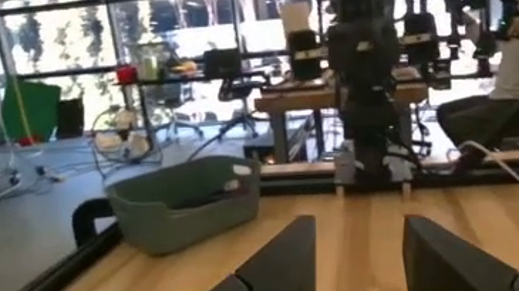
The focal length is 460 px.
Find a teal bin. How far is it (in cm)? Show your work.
Pixel: (169, 213)
Endpoints: (119, 225), (258, 182)
Apparent span = √((258 − 119)² + (225 − 182)²) = 145 px
Physical span ≈ 19.6 cm
Depth = focal length × physical span / apparent span = 460 × 19.6 / 145 = 62.2 cm
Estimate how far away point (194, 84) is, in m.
4.134
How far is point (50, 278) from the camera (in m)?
0.535
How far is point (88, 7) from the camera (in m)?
4.685
